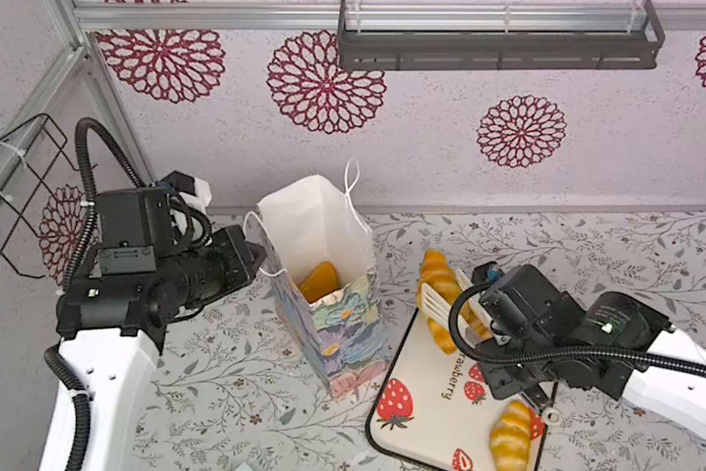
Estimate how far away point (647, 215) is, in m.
1.241
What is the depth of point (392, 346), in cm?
103.3
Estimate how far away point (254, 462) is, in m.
0.911
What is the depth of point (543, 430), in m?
0.929
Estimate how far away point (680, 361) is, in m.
0.481
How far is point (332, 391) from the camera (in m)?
0.950
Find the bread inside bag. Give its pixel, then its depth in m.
(322, 278), 1.042 m
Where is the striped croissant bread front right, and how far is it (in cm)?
(510, 435), 89.0 cm
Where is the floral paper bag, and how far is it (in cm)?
(316, 241), 102.1 cm
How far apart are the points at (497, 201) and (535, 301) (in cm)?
74.2
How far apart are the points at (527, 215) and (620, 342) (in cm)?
76.0
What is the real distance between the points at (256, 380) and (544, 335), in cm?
60.4
